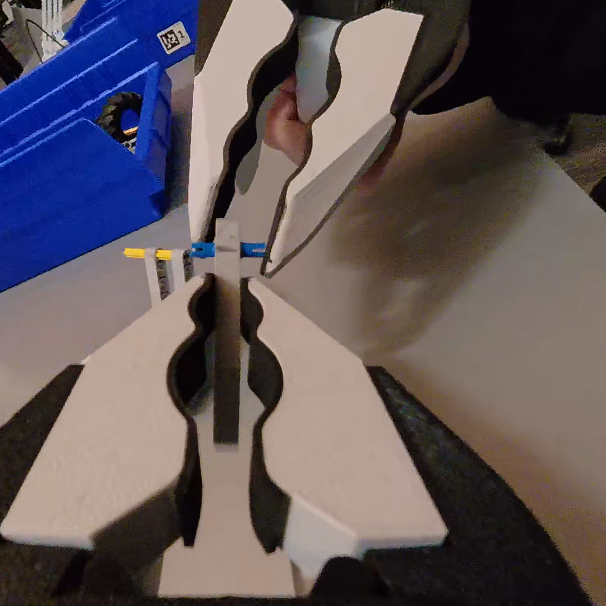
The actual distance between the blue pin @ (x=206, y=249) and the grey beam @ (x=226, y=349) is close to 3 cm.
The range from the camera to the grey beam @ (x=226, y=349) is 13 cm.
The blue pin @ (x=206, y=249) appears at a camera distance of 14 cm.
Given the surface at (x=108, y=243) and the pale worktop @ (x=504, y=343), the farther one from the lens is the surface at (x=108, y=243).
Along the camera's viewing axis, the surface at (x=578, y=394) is 19 cm out.
